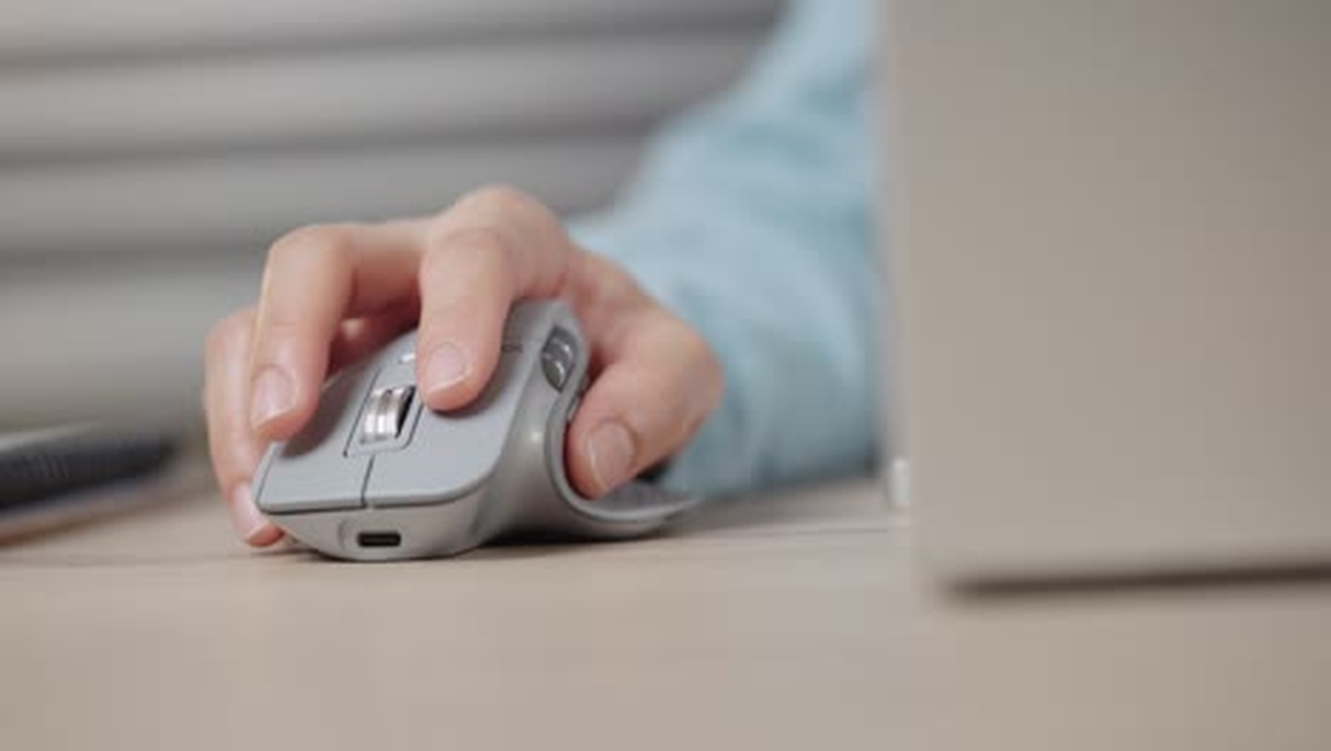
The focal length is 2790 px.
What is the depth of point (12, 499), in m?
0.657
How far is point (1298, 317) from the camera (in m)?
0.455
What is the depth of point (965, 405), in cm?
45.4
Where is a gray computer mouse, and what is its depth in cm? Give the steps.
Position in the image: (450, 456)
Edge pixels: (257, 485), (695, 502)
Apparent size = √((695 − 257)² + (502 − 485)²) = 438 px
Actual size ≈ 9.0 cm
Distance = focal length × actual size ÷ apparent size = 2790 × 9.0 ÷ 438 = 57.3 cm
